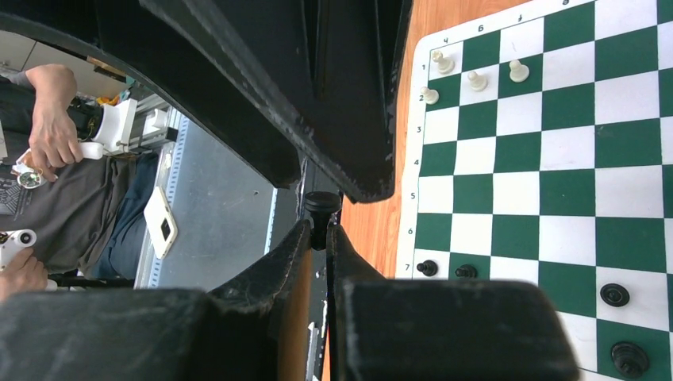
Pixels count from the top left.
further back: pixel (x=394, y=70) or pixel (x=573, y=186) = pixel (x=573, y=186)
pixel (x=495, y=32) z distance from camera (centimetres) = 33.8
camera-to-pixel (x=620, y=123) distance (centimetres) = 25.8
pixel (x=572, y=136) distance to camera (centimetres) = 27.6
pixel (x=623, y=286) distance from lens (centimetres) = 23.8
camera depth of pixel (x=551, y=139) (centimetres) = 28.6
